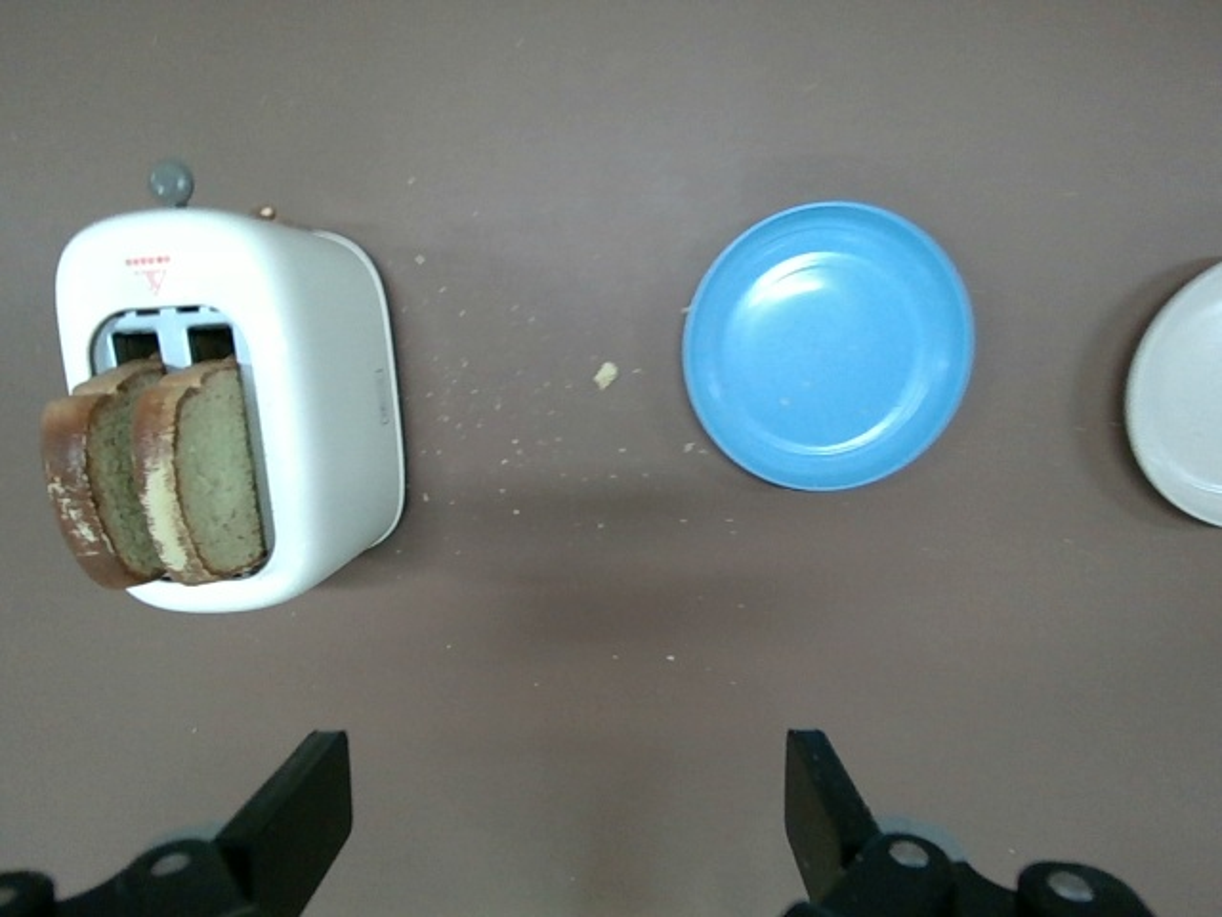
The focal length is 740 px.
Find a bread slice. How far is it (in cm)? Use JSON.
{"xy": [86, 425], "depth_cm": 33.4}
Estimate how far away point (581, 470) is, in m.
0.56
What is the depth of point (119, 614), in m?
0.60
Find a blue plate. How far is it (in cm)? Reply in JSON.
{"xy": [829, 323], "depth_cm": 52.6}
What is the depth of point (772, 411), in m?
0.54
